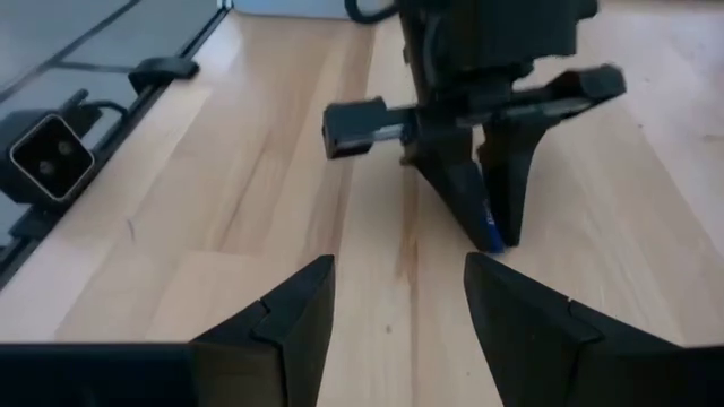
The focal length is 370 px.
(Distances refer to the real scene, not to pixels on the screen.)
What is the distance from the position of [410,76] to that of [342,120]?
0.176 meters

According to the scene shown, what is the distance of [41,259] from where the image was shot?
0.217 m

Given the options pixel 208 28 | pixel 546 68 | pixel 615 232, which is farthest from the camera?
pixel 208 28

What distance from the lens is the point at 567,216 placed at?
24.2cm

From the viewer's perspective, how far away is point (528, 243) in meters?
0.228

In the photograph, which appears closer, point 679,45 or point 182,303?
point 182,303

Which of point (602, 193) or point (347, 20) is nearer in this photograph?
point (602, 193)

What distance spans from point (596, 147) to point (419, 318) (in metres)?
0.208

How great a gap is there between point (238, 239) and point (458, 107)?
0.503 ft

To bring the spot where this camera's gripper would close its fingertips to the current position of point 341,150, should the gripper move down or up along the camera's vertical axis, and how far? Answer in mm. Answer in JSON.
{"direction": "up", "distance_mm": 50}

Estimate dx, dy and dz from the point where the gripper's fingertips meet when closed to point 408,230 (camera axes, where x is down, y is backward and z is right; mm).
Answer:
(-3, -125, 18)

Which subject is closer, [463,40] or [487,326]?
[487,326]

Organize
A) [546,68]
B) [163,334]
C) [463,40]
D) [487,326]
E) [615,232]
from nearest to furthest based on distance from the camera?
[487,326], [463,40], [163,334], [615,232], [546,68]

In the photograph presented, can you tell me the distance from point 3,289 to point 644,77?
1.742ft

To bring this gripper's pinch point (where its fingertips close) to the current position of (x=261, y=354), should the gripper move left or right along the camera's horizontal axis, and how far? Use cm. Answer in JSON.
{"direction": "left", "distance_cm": 2.5}

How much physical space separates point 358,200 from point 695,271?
0.209m

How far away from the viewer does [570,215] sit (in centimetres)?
24.3

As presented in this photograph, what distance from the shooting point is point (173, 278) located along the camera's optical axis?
210mm

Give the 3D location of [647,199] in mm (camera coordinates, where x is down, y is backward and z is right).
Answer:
(-4, -252, 198)

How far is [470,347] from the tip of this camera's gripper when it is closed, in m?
0.104

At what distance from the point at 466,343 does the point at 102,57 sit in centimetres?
243.8

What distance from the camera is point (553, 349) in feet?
0.209

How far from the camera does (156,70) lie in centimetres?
34.2

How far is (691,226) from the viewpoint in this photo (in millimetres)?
237

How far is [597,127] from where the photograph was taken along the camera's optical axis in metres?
0.304

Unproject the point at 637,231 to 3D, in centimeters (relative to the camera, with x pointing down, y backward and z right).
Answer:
(1.7, -23.5, 17.7)

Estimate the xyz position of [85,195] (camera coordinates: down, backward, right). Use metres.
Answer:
(-0.007, -0.251, -0.193)
